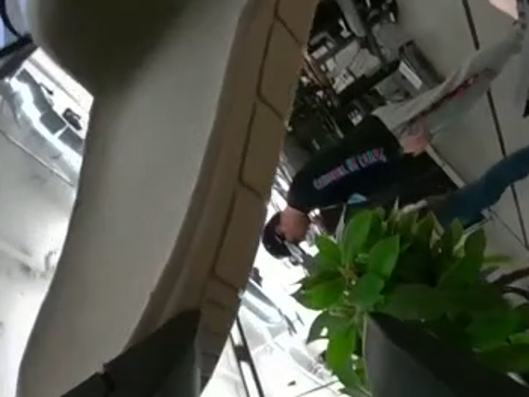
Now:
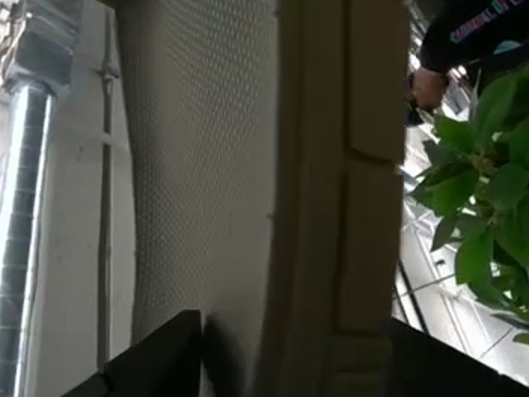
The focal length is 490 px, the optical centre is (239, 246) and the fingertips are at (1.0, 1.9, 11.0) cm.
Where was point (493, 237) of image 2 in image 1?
[355, 332]
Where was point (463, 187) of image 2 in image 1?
[334, 291]
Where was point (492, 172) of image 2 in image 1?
[354, 281]
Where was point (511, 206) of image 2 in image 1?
[368, 307]
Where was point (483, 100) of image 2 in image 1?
[349, 227]
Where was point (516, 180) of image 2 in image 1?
[371, 287]
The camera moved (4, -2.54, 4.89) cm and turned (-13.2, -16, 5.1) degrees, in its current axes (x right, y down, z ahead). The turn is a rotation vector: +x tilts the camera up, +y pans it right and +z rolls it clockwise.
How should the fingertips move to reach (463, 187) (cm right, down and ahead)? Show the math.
In image 1: (334, 291)
Lens distortion: small
Corrected for the turn = (334, 291) rotated by (13.2, 16, -5.1) degrees = (489, 159)
Disparity in y = 159 - 187 = -28 px
Pixels from centre = 159 - 246 = -87 px
Depth = (focal length × move down - pixels from centre × move ahead) / disparity = (490 × (-2.54) - (-87) × 4.89) / (-28) = (-1244.6 - (-425.43)) / (-28) = -819.17 / (-28) = 29.3 cm
Right of the camera = (x - centre x) × depth / focal length = (463 - 239) × 29.3 / 490 = 13.4 cm
Down from the camera = (y - centre y) × depth / focal length = (187 - 246) × 29.3 / 490 = -3.5 cm
From the fingertips = (right, down, depth) - fingertips = (13.4, -3.5, 29.3) - (1.0, 1.9, 11.0) = (12.4, -5.4, 18.3) cm
Between the fingers? no
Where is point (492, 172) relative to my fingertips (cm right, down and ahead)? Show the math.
In image 1: (354, 281)
Lens distortion: small
Corrected for the turn = (354, 281) rotated by (13.2, 16, -5.1) degrees = (514, 146)
Disparity in y = 146 - 172 = -26 px
Pixels from centre = 146 - 246 = -100 px
Depth = (focal length × move down - pixels from centre × move ahead) / disparity = (490 × (-2.54) - (-100) × 4.89) / (-26) = (-1244.6 - (-489)) / (-26) = -755.6 / (-26) = 29.1 cm
Right of the camera = (x - centre x) × depth / focal length = (492 - 239) × 29.1 / 490 = 15.0 cm
Down from the camera = (y - centre y) × depth / focal length = (172 - 246) × 29.1 / 490 = -4.4 cm
From the fingertips = (right, down, depth) - fingertips = (15.0, -4.4, 29.1) - (1.0, 1.9, 11.0) = (14.0, -6.3, 18.1) cm
Between the fingers? no
